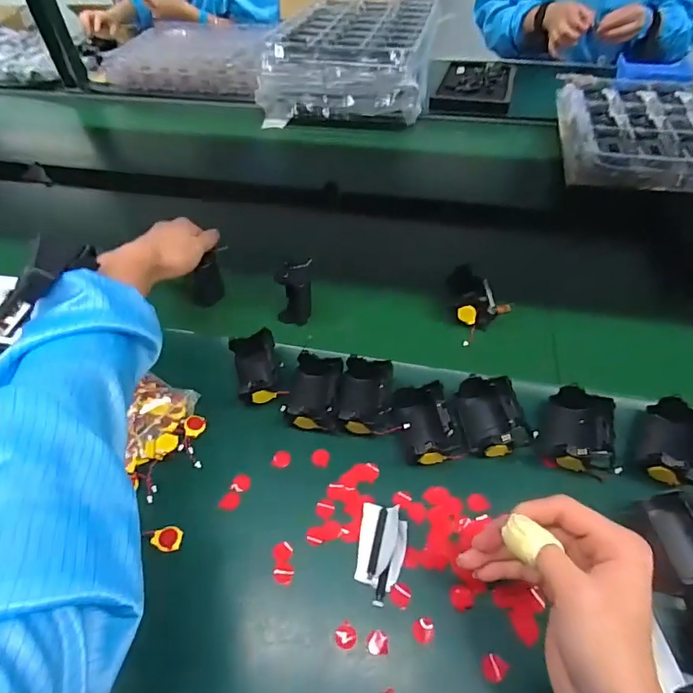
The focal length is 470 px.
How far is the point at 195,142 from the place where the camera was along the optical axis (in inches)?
45.91

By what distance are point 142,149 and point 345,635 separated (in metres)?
1.178

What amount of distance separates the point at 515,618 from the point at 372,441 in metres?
0.181

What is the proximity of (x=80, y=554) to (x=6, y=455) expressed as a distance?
0.211ft

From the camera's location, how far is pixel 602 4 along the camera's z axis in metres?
1.088

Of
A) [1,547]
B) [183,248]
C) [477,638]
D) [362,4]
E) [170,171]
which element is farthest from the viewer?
[170,171]

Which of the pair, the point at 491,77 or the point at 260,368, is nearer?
the point at 260,368

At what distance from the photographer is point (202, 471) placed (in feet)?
1.424

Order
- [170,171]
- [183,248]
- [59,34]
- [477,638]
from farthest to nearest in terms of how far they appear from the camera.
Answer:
1. [170,171]
2. [59,34]
3. [183,248]
4. [477,638]

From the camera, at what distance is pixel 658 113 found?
2.552 ft

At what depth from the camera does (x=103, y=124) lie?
1098mm

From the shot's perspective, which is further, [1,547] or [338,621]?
[338,621]

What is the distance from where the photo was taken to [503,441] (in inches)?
16.05

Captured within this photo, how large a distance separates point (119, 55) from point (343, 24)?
490 millimetres

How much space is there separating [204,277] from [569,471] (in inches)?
17.81

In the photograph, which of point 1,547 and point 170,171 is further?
point 170,171

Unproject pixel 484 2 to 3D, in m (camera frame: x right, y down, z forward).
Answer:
(0.346, -0.860, 1.179)

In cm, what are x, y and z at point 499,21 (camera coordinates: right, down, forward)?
(37.5, -79.9, 115.7)

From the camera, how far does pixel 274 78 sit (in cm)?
90.5

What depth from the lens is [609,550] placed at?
0.935 feet

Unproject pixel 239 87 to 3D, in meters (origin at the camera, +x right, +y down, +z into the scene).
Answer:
(-0.223, -0.540, 0.984)

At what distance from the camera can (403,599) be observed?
0.365 m

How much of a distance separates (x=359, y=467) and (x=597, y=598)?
0.716 feet
